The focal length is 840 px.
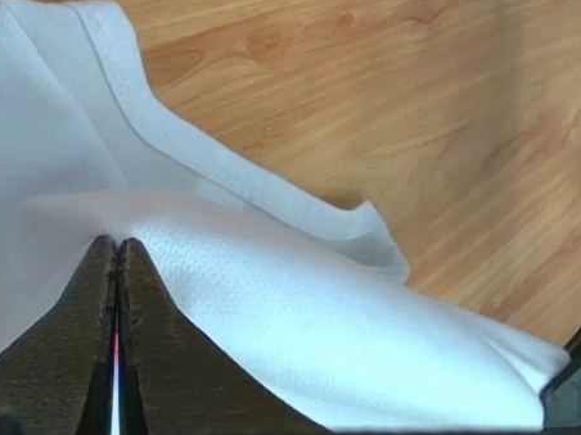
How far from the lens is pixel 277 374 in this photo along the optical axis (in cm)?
19.1

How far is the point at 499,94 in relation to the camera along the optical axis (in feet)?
1.50

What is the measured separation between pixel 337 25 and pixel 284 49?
0.109 ft

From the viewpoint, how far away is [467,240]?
1.512 feet

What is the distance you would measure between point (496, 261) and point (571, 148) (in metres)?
0.10

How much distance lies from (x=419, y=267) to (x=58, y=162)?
23.1cm

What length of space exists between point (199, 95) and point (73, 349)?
202 mm

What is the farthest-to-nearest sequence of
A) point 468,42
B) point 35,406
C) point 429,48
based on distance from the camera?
point 468,42, point 429,48, point 35,406

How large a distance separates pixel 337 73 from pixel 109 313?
250 millimetres

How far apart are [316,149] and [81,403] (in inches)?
10.70

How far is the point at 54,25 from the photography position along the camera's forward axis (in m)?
0.23

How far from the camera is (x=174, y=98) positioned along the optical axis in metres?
0.28

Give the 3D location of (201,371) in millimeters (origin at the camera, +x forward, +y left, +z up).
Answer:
(90, 10, -16)

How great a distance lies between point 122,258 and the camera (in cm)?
13.5

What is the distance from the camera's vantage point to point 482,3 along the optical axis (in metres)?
0.42

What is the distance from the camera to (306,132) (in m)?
0.34

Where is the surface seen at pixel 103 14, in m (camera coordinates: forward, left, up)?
(0.242, 0.056, 0.061)

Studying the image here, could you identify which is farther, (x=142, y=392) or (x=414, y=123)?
(x=414, y=123)

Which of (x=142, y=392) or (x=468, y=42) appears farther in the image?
(x=468, y=42)

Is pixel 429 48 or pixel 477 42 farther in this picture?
pixel 477 42

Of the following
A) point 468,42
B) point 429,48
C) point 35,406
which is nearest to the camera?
point 35,406

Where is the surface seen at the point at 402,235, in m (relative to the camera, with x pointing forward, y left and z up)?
(0.411, -0.050, -0.008)

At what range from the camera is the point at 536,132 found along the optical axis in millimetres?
500
